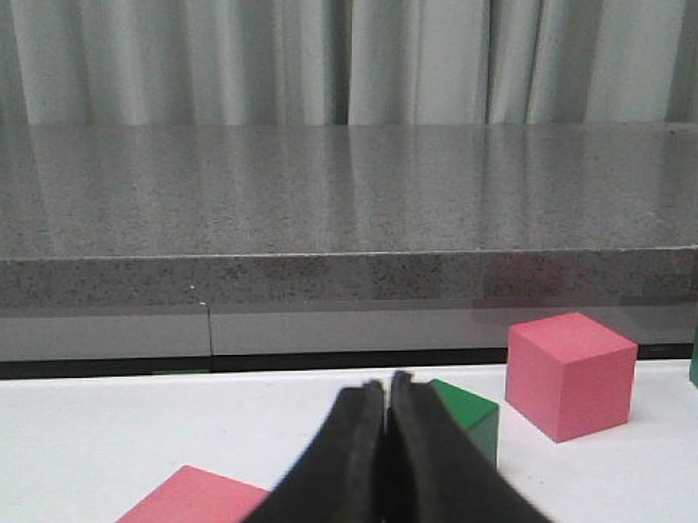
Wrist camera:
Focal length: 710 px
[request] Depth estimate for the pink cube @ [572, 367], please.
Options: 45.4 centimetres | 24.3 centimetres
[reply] 45.4 centimetres
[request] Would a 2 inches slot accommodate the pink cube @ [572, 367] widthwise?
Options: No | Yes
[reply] No
